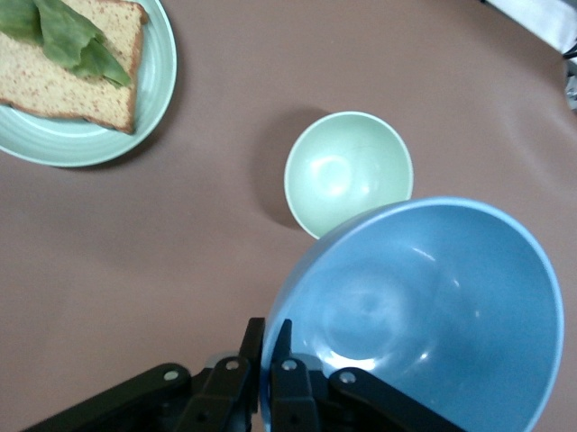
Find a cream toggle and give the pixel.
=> I can't find the cream toggle in this picture.
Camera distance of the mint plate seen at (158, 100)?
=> Close to 33.3 cm.
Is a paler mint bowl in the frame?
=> Yep
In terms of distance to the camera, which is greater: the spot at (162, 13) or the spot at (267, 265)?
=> The spot at (267, 265), by depth.
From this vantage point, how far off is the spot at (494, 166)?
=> It's roughly 44.6 cm from the lens.
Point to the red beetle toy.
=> I can't see the red beetle toy here.
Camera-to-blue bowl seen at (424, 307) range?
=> The depth is 19.6 cm.
